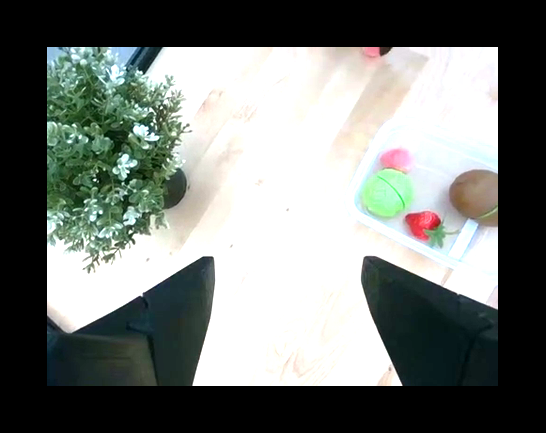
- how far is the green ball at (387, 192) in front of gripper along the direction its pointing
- 219 mm
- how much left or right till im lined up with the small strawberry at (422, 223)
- right: 160 mm
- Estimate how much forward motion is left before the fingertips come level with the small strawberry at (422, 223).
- 207 mm
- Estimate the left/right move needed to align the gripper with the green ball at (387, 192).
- right: 123 mm
